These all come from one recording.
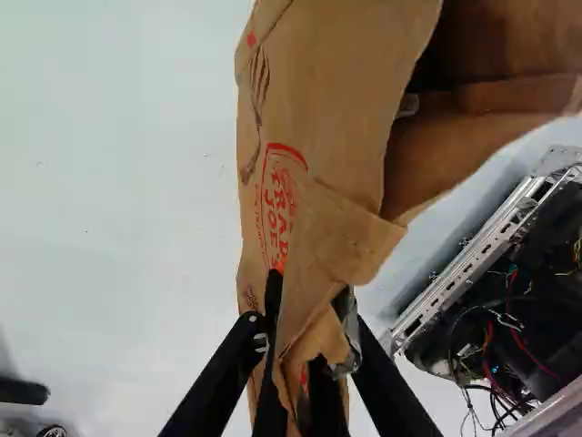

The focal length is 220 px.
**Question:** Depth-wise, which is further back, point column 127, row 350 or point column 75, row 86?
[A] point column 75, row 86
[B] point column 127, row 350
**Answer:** B

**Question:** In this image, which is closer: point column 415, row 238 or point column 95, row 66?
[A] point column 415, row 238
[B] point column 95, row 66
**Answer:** B

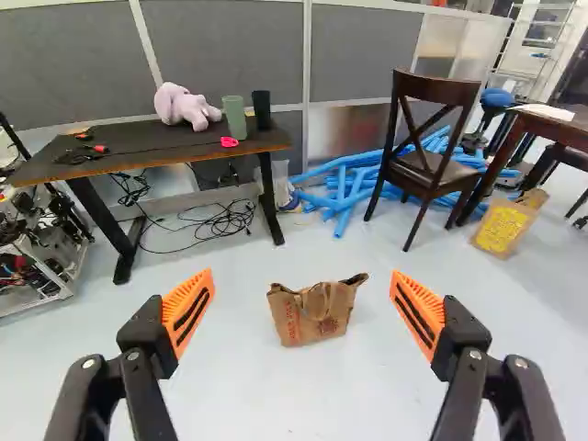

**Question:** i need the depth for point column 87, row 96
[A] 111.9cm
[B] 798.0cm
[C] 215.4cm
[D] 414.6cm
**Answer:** A

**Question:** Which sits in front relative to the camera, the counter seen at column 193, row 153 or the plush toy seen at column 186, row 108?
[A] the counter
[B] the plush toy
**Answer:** A

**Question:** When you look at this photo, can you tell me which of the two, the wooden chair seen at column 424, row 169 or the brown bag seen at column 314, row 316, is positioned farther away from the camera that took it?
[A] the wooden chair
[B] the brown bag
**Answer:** A

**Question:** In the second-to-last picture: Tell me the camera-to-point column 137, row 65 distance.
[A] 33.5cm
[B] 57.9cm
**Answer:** A

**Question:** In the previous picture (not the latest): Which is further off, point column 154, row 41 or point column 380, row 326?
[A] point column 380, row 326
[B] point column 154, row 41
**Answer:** A

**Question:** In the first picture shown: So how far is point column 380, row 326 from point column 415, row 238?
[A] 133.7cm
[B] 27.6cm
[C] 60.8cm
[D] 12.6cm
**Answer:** B

